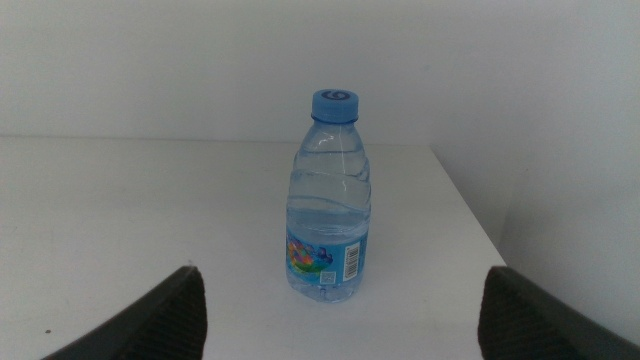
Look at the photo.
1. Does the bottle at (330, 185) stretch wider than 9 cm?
Nope.
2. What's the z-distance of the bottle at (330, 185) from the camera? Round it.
Around 32 cm.
